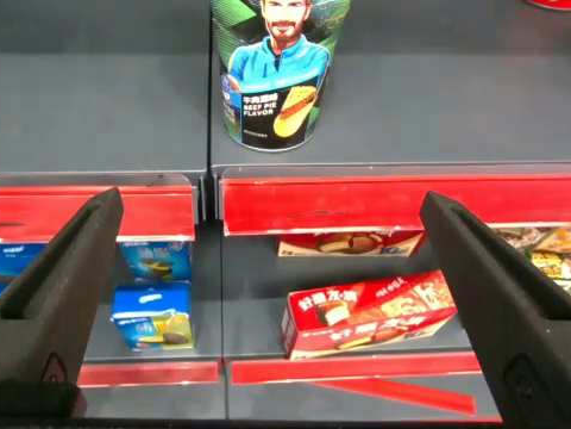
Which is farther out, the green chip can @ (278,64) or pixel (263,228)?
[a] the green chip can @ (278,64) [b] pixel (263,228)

b

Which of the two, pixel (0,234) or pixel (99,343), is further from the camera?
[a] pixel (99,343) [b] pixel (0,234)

a

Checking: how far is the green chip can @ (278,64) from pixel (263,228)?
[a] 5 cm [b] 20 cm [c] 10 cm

c

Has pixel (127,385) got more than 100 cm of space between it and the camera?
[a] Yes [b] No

b

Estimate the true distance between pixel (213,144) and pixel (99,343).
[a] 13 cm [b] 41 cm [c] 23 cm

b

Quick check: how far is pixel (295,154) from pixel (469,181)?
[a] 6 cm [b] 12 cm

b

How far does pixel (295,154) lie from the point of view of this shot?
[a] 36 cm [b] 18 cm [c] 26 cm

c

